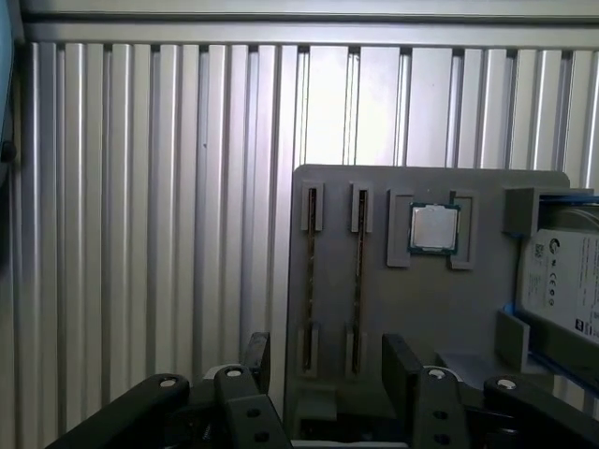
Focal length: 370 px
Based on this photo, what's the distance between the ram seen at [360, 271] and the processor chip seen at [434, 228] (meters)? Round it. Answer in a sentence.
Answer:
In the real scene, the ram seen at [360, 271] and the processor chip seen at [434, 228] are separated by 0.06 m, point to point.
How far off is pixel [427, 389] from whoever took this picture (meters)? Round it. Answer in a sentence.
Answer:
The distance between the lens and pixel [427, 389] is 0.09 m.
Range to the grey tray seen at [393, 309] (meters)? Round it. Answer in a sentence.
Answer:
From where the picture was taken, the grey tray seen at [393, 309] is about 0.29 m away.
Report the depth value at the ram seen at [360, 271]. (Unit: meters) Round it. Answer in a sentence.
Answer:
The estimated depth of the ram seen at [360, 271] from the camera is 0.28 m.
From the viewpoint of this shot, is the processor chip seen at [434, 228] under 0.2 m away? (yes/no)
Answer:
no
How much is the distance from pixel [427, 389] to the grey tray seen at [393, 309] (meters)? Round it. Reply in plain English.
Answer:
Straight-line distance, pixel [427, 389] to the grey tray seen at [393, 309]: 0.20 m.
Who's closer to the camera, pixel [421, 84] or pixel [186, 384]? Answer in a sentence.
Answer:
Between pixel [421, 84] and pixel [186, 384], the one closer to the camera is pixel [186, 384].
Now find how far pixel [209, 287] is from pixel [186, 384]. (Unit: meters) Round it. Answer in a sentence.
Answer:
Measured in 3D, the distance from pixel [186, 384] to pixel [209, 287] is 0.20 m.
